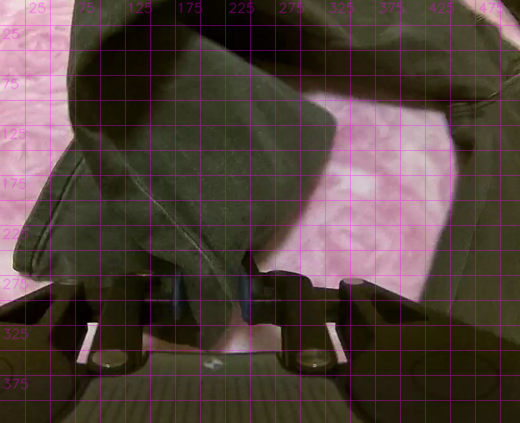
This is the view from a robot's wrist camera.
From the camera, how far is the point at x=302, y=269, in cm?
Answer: 17.9
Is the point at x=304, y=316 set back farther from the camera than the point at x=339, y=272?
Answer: No
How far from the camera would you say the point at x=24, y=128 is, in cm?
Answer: 18.9
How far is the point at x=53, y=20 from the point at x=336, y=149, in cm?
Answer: 28.1
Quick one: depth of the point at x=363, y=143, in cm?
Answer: 21.9
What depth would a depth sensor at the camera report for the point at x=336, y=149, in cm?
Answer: 21.3
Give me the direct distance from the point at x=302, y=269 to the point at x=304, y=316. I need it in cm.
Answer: 9.8
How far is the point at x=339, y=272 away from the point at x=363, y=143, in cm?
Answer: 8.9
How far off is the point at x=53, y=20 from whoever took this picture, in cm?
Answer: 24.6
